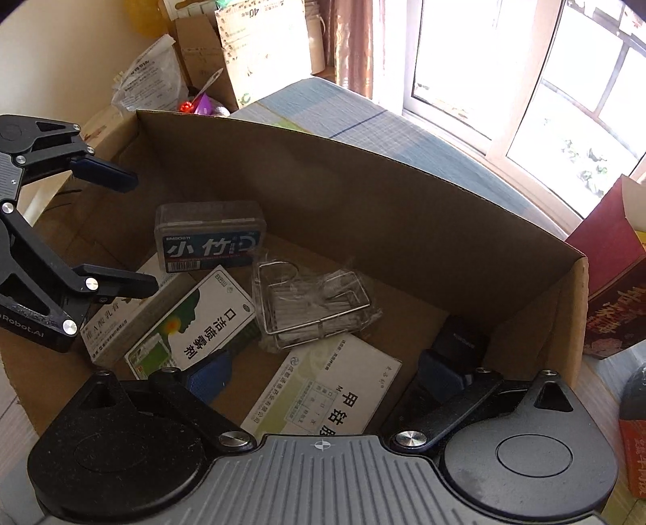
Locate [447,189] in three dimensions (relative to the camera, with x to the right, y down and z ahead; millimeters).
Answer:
(61, -44, 135)

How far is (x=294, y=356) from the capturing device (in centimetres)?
20.3

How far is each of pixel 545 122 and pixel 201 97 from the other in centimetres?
139.3

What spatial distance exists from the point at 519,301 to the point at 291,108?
1.205 feet

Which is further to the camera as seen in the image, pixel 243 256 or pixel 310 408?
pixel 243 256

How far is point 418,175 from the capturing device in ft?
0.451

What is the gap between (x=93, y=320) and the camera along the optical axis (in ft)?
0.722

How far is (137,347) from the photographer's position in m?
0.205

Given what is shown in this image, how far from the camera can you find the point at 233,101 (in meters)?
0.855

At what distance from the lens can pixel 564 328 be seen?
10.6cm

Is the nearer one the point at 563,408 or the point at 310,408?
the point at 563,408

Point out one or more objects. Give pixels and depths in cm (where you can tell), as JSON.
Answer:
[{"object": "white medicine box", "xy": [330, 387], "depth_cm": 19.2}, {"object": "white-green spray carton", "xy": [197, 324], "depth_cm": 21.1}, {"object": "dark red carton", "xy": [613, 282]}, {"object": "open cardboard box", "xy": [364, 201], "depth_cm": 17.3}, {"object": "clear plastic case", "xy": [208, 238]}, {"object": "long pale carton", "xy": [116, 327], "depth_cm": 21.7}]

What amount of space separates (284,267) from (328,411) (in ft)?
0.336

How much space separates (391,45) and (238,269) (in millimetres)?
1364

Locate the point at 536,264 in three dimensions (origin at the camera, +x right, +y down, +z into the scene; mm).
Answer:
(117, -8, 134)

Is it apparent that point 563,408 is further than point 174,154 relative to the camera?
No

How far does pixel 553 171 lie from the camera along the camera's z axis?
1083mm

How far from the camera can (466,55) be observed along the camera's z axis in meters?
1.033
